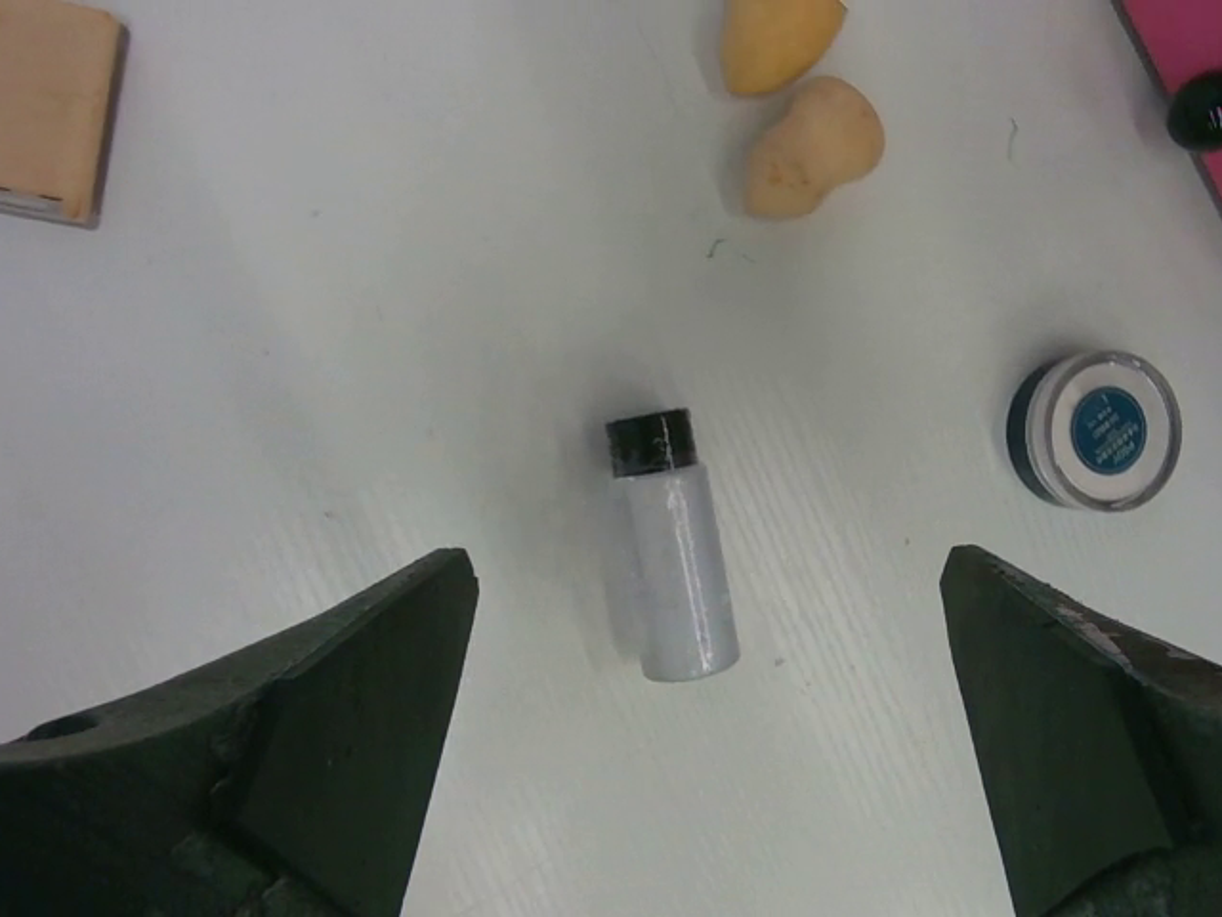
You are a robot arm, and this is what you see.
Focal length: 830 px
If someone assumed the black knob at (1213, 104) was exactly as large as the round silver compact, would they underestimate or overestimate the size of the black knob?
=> overestimate
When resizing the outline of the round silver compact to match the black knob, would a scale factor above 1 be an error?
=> yes
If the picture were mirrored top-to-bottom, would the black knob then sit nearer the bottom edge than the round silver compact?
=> yes
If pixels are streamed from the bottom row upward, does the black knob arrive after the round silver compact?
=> yes
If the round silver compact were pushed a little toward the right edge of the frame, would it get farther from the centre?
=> yes
